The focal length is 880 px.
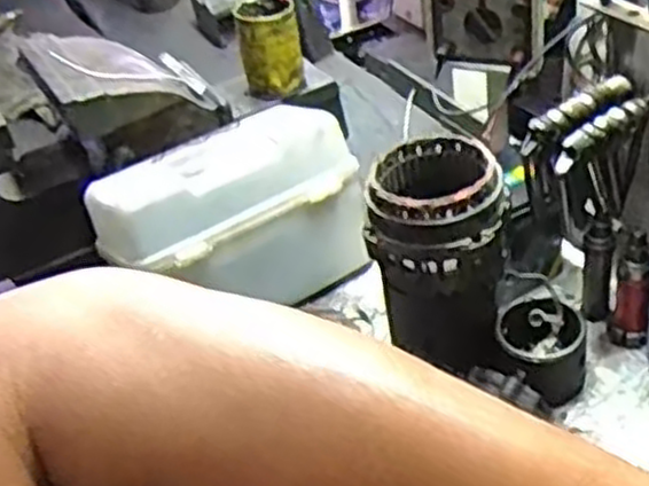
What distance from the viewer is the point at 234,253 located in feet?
3.108

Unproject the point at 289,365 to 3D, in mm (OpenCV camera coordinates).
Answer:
(-10, 35, 260)

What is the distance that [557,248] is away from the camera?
0.976m

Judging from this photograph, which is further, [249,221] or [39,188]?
[39,188]

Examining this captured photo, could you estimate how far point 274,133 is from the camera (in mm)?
982

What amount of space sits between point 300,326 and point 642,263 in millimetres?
631

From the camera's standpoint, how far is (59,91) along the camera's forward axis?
3.162 feet

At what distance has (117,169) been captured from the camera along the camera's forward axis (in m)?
1.024

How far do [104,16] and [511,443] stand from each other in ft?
5.834

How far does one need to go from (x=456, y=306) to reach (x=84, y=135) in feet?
1.549

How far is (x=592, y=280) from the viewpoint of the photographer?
2.974 feet

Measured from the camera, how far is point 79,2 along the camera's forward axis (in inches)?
74.60

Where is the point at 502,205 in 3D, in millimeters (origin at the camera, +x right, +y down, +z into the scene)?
(160, -33, 776)

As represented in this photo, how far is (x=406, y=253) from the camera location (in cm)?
78.0

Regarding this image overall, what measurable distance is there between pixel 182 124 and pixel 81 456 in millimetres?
836

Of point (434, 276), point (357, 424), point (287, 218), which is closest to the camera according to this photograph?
point (357, 424)

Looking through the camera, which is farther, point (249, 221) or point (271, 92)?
point (271, 92)

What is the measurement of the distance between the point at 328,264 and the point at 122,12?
1.082 metres

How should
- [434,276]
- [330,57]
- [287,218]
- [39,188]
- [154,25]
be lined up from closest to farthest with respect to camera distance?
1. [434,276]
2. [287,218]
3. [39,188]
4. [330,57]
5. [154,25]

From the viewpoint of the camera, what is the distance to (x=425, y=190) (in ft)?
2.755

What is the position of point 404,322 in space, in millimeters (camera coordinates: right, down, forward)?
(77, 76, 844)

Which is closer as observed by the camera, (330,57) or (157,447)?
(157,447)

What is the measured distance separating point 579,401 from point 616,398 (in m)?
0.037
